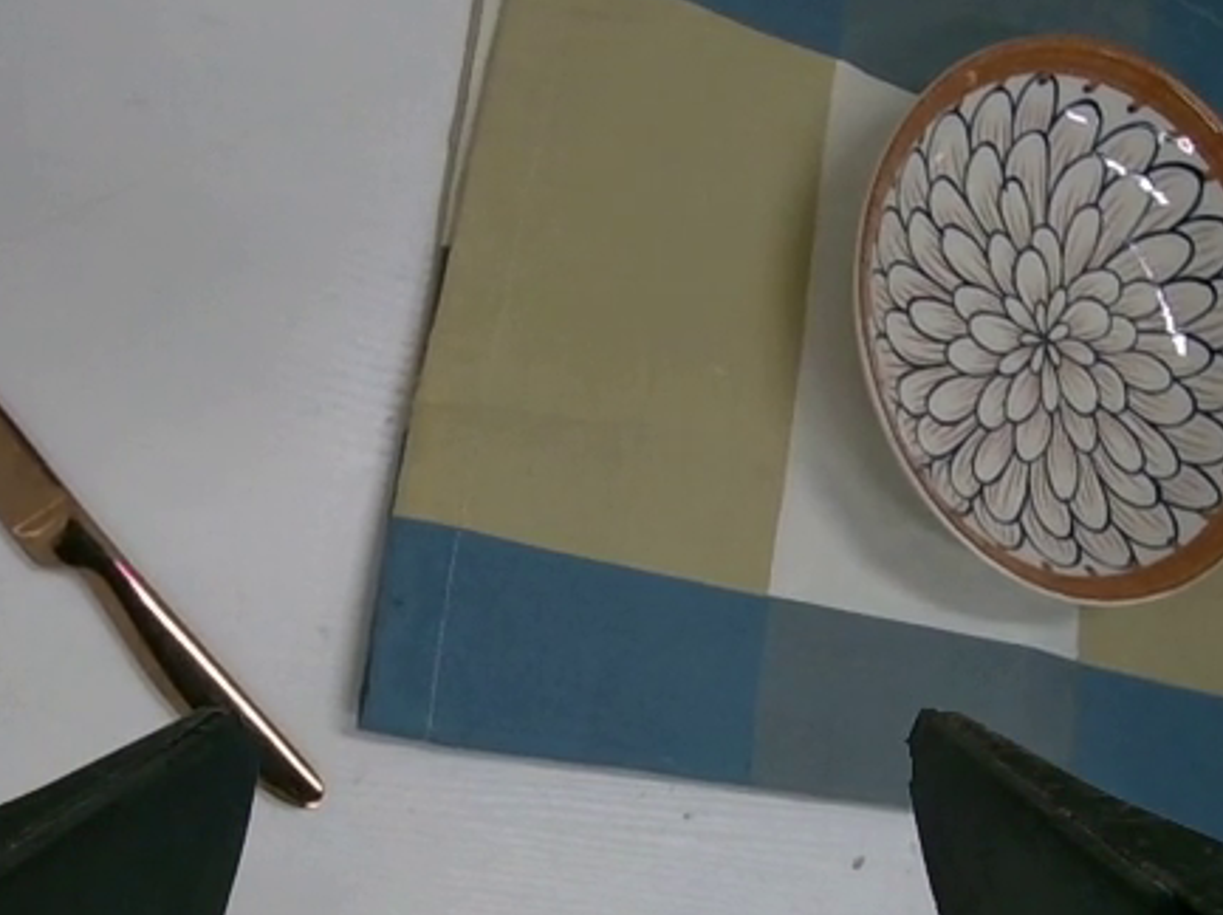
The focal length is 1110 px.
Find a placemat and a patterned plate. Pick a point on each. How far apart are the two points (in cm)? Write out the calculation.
Placemat: at (665, 557), depth ~ 36.9 cm
Patterned plate: at (1080, 323), depth ~ 42.6 cm
Difference in the image plane ~ 18.8 cm
Depth difference = 42.6 - 36.9 = 5.7 cm
Straight-line distance = sqrt(difference in the image plane**2 + depth difference**2) = sqrt(18.8**2 + 5.7**2) = 19.6 cm
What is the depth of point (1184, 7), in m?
0.455
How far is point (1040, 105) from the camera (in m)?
0.404
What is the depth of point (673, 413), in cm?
37.0
